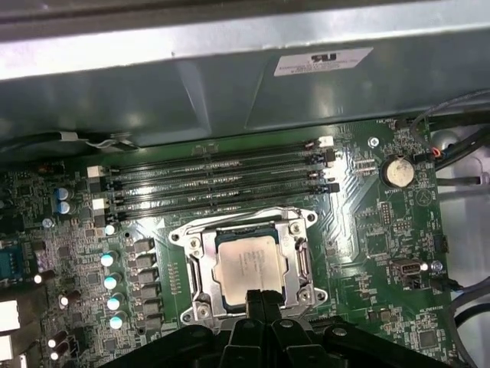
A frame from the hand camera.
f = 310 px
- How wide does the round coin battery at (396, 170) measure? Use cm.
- About 2.3 centimeters, judging by the image.
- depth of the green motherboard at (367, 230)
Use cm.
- Roughly 21.5 centimeters.
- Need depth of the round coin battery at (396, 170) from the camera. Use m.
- It's 0.210 meters away.
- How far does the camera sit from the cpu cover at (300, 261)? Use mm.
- It's about 206 millimeters away.
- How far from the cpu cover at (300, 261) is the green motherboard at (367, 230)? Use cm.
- About 5.4 centimeters, straight-line.
